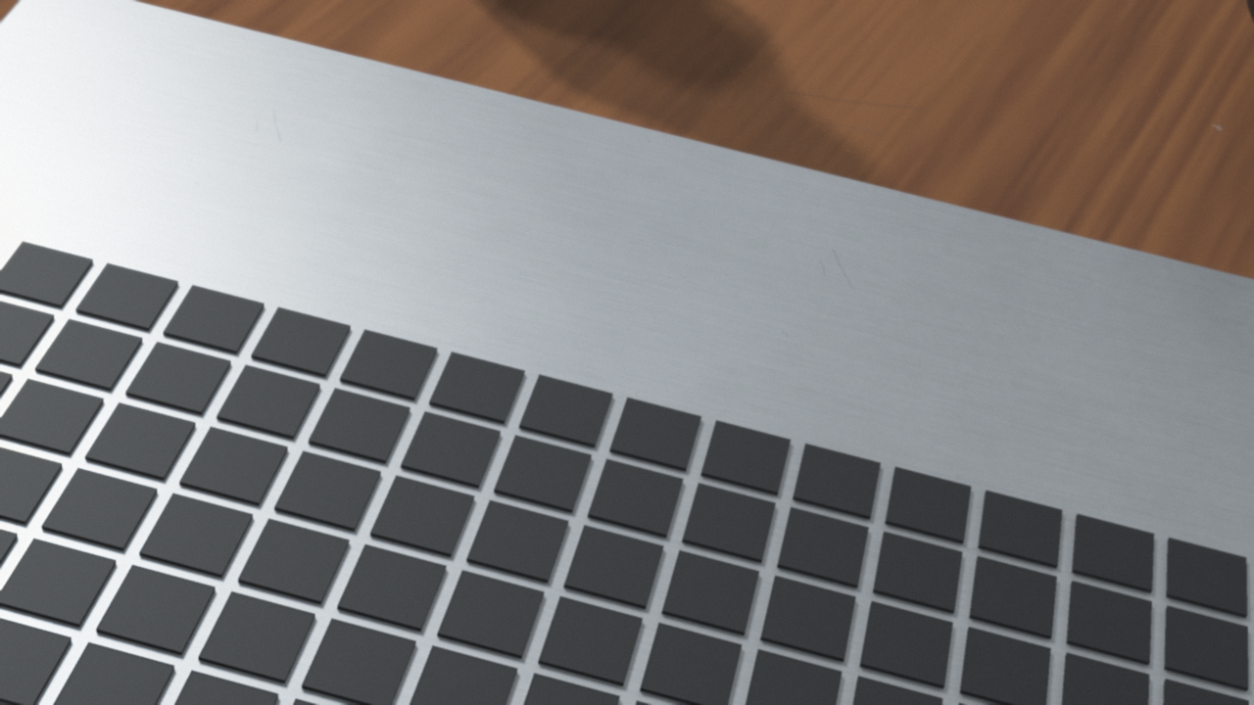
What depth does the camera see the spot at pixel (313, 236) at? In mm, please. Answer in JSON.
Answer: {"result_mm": 439}
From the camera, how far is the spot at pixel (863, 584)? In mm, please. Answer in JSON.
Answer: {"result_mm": 385}
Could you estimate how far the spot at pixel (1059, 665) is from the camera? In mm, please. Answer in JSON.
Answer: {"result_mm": 377}
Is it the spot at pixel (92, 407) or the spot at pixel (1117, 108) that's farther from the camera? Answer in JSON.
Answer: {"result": "spot at pixel (1117, 108)"}
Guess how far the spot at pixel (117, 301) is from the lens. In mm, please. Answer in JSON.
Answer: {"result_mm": 413}
